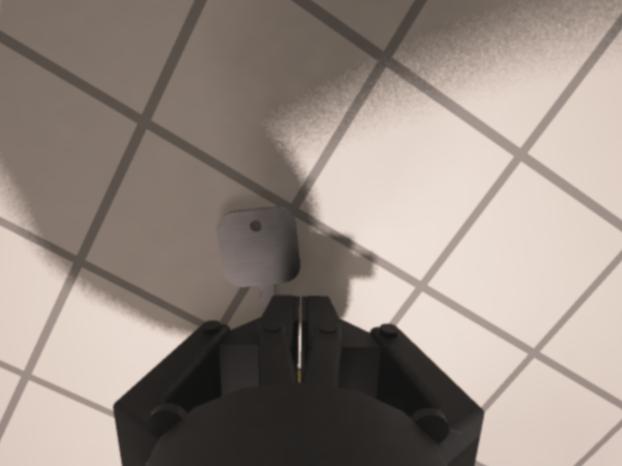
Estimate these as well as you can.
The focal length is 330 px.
### Distance of point (49, 390) relative to the key @ (259, 248)?
10.5 cm

### For this image, determine the depth of point (445, 167).
11.4 cm

### Find the distance between point (51, 86) and the camera.
10.2 cm

### Does point (589, 195) sit beyond the 9 cm mark from the camera?
Yes

